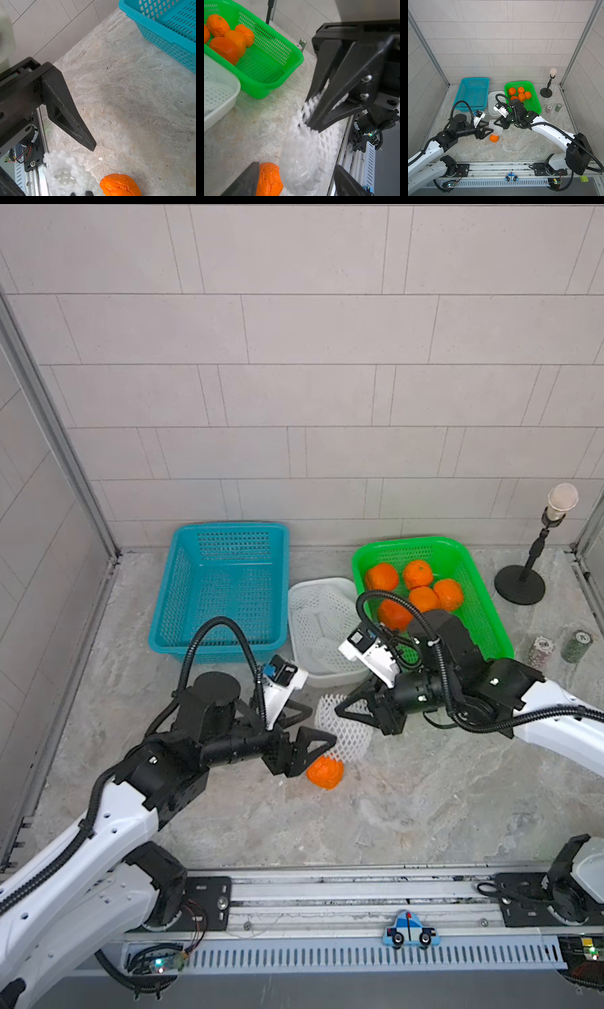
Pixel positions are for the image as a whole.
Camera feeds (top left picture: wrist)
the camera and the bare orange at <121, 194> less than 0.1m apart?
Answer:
No.
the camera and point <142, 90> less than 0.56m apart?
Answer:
Yes.
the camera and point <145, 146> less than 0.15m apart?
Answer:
No.
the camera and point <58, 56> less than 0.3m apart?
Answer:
No.
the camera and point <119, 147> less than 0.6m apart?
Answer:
Yes.
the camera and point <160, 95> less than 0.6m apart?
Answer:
Yes.
